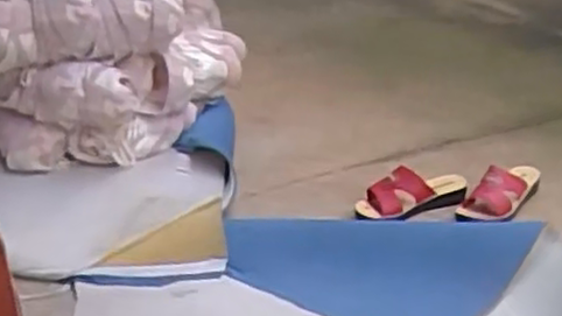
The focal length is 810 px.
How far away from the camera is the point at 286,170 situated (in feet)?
5.337

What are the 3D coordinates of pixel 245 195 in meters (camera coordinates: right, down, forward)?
(-0.064, 0.072, 1.576)

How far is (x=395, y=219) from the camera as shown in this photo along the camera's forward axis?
4.565 ft

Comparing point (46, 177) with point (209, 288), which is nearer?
point (209, 288)

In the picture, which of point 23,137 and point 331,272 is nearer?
point 331,272

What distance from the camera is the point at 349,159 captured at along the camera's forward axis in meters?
1.708

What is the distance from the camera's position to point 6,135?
1682mm

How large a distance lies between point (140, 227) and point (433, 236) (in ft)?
1.884

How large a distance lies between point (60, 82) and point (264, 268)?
56.0 centimetres

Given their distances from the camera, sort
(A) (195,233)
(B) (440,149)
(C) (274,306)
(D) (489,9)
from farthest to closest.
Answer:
(D) (489,9) → (B) (440,149) → (A) (195,233) → (C) (274,306)

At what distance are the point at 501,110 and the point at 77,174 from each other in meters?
0.936

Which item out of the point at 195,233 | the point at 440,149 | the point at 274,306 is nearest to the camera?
the point at 274,306

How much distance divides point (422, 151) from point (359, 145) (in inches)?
5.47

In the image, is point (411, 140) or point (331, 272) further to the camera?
point (411, 140)

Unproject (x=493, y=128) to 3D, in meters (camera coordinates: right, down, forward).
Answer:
(0.482, -0.067, 1.795)

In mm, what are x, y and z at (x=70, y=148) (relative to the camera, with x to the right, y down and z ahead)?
(-418, -16, 1733)

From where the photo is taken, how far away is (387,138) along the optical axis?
1714 mm

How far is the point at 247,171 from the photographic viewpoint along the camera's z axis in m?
1.643

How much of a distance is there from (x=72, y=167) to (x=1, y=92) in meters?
0.202

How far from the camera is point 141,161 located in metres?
1.684

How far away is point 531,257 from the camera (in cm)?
122.5

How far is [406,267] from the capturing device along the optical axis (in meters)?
1.315

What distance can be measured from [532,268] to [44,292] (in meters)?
0.783
